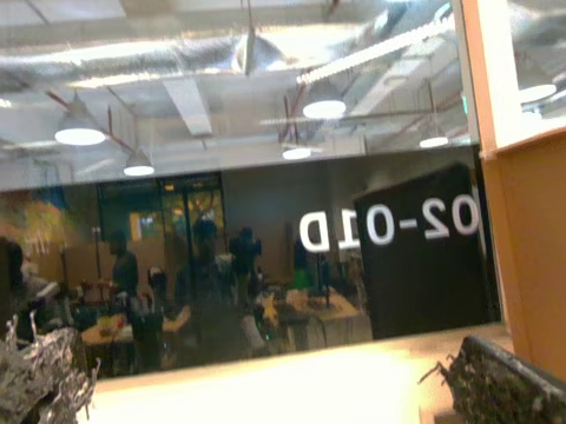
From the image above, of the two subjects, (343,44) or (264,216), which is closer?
(264,216)

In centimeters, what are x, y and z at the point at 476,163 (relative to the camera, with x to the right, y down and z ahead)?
(46.2, -11.7, 91.9)

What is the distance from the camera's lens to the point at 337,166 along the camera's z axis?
89.0 cm

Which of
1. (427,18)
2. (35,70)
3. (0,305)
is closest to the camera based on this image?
(0,305)

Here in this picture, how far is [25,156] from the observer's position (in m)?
0.830

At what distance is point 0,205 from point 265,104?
0.628 metres

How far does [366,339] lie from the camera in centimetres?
86.8

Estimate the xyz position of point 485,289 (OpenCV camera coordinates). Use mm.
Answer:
(475, 182, 907)

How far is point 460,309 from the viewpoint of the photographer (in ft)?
2.947

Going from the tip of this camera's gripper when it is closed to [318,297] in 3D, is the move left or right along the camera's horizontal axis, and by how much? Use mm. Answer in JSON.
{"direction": "right", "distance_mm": 83}

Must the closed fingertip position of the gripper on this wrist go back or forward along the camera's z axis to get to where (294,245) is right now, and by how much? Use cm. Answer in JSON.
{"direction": "forward", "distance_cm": 77.2}

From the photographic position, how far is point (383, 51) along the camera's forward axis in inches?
36.39

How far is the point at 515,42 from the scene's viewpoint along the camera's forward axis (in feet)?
3.243

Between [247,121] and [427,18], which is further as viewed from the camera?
[427,18]

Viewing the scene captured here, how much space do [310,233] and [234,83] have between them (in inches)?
15.53

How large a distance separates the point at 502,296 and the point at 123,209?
2.837 feet

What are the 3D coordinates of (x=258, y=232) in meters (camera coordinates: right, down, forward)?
(-0.055, 0.046, 0.860)

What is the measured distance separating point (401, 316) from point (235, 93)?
0.642 metres

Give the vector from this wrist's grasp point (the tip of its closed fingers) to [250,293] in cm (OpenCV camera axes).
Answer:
(-7.0, 14.7, 75.5)

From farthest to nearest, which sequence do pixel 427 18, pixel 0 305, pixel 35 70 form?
pixel 427 18 > pixel 35 70 > pixel 0 305

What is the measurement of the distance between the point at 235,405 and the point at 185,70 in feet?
2.507

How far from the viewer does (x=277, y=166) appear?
87.6cm

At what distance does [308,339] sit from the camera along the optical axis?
0.856m

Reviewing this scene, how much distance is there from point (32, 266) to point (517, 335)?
106.5cm

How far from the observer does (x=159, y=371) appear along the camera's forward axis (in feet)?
2.695

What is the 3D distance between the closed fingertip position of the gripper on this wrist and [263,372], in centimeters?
77.7
